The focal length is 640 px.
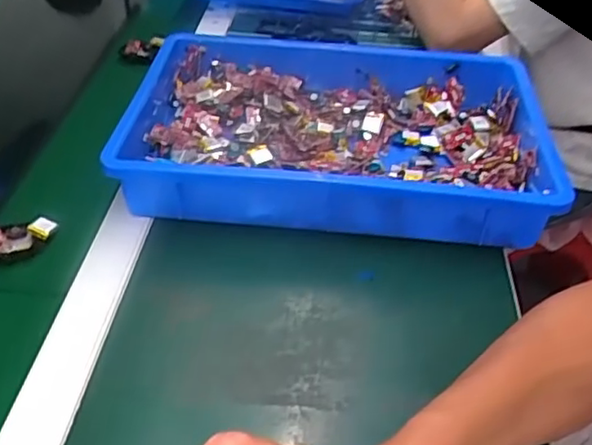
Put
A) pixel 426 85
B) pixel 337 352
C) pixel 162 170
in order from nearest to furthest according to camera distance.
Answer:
1. pixel 337 352
2. pixel 162 170
3. pixel 426 85

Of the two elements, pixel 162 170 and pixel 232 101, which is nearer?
pixel 162 170

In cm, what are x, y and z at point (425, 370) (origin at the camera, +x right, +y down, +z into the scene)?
(8.9, 10.2, 44.5)

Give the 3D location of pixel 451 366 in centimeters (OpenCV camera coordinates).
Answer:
(10.7, 10.0, 44.7)

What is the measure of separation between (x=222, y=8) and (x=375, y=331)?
0.571m

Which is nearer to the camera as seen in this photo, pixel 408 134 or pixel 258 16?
pixel 408 134

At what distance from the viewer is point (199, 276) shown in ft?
1.658

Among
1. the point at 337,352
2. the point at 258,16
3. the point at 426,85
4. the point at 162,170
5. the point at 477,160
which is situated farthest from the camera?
the point at 258,16

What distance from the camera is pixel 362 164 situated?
590mm

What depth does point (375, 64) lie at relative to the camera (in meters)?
0.674

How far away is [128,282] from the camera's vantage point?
19.21 inches

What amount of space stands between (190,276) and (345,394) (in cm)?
15.7

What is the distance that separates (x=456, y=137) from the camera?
0.630 metres

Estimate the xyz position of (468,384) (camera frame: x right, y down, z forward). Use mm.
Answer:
(97, 91, 362)

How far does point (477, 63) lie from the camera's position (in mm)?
665

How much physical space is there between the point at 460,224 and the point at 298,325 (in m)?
0.159

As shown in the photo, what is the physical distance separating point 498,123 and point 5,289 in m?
0.476

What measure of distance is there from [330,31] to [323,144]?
1.008ft

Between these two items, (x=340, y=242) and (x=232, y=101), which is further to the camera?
(x=232, y=101)

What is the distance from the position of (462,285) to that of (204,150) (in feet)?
0.846

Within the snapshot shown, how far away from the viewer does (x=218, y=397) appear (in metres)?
0.417

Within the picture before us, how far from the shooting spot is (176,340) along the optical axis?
45.0 cm

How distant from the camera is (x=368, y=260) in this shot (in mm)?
521
